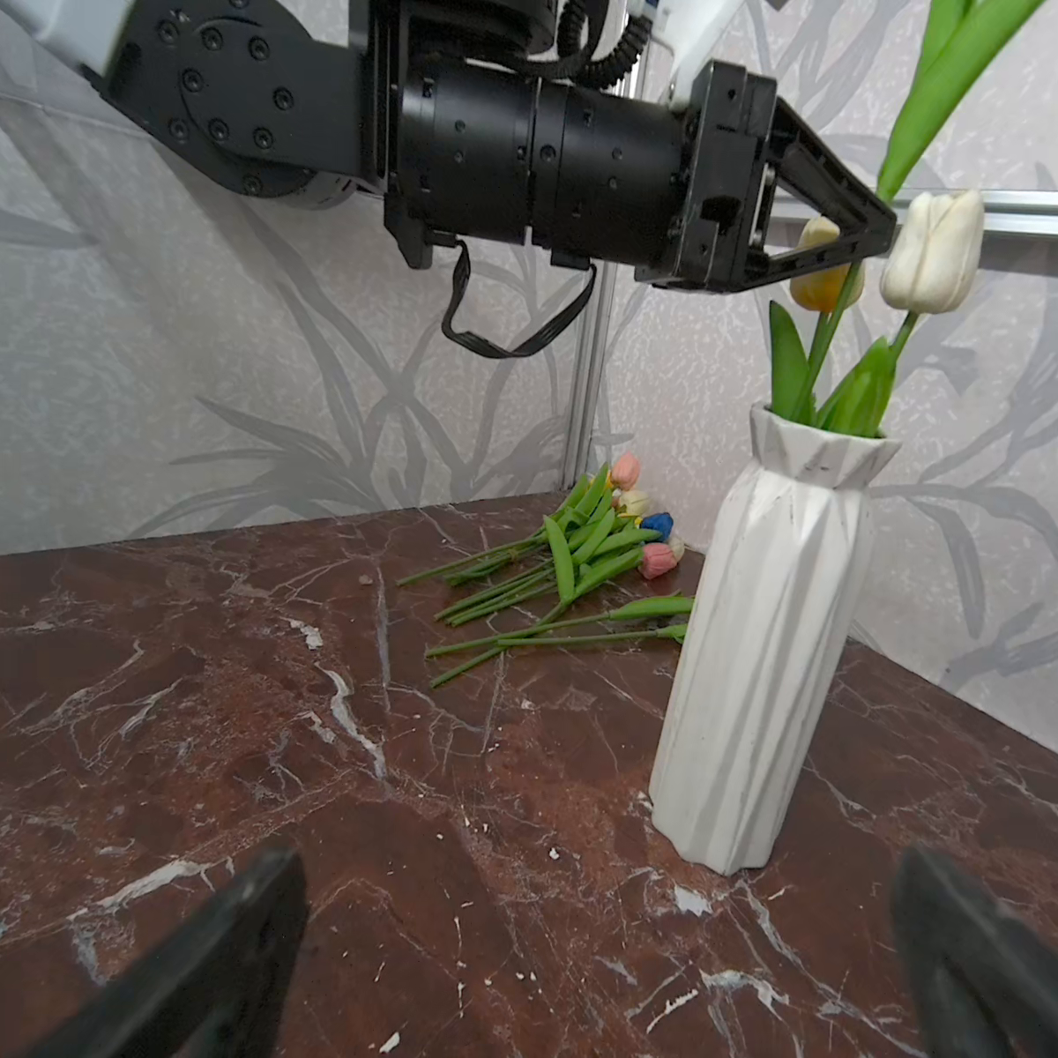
<question>Does the white vase appear somewhere other than left of the photo's centre?</question>
<answer>yes</answer>
<question>To drag the white vase toward the middle of the image, which side of it do you hold, left or right?</question>
<answer>left</answer>
